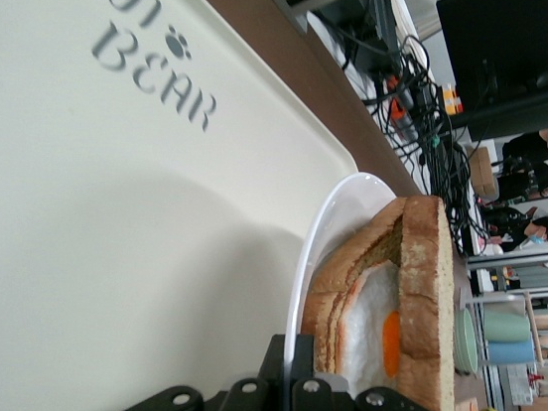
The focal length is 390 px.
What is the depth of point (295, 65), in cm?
38.9
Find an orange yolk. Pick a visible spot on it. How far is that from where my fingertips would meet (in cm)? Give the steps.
Where the fingertips would meet: at (290, 357), depth ≈ 16.4 cm
Orange yolk: at (390, 342), depth ≈ 20.2 cm
Forward = object depth - fingertip depth = 20.2 - 16.4 = 3.8 cm
Right of the fingertips ≈ 5.0 cm
Down from the fingertips ≈ 0.7 cm
Straight-line distance = √(forward² + right² + down²) = √(3.8² + 5.0² + 0.7²) = 6.3 cm
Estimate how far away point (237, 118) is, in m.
0.278
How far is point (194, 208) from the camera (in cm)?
22.3
